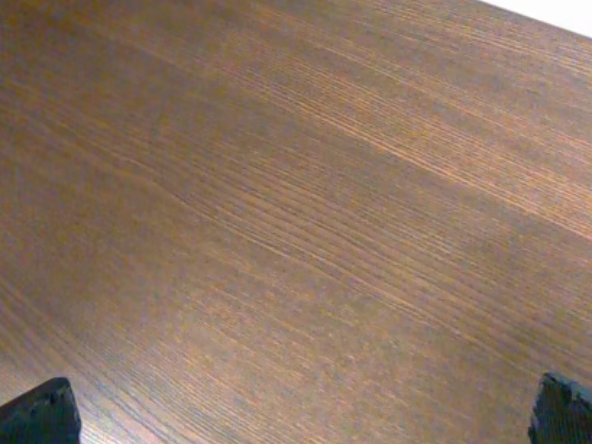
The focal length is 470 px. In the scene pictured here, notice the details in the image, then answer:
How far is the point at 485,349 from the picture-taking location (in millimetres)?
318

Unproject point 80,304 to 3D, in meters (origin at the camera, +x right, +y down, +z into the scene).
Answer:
(-0.170, 0.065, 0.374)

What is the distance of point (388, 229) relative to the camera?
348 mm

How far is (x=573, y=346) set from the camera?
1.015ft

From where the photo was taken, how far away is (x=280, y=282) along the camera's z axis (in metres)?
0.352

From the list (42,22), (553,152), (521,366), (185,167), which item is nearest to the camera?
(521,366)

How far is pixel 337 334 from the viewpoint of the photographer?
1.105 ft

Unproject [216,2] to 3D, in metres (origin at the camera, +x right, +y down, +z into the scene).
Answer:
(-0.069, -0.192, 0.417)

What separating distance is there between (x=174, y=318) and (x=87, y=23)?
282mm

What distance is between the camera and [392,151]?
361 millimetres

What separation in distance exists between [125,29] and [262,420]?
351 millimetres

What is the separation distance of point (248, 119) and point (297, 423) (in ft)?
0.777

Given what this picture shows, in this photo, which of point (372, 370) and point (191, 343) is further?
point (191, 343)

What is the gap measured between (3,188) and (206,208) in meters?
0.184

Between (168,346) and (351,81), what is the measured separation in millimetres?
251

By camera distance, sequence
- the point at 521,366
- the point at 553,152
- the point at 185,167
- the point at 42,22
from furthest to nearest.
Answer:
1. the point at 42,22
2. the point at 185,167
3. the point at 553,152
4. the point at 521,366

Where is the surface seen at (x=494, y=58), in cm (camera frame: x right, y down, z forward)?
(15.5, -12.8, 36.5)

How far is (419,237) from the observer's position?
343 mm

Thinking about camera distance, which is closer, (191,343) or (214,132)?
(191,343)

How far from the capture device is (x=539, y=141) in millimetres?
345

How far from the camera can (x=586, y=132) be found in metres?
0.340

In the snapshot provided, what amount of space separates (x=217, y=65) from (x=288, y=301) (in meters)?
0.208

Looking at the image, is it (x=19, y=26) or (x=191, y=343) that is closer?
(x=191, y=343)
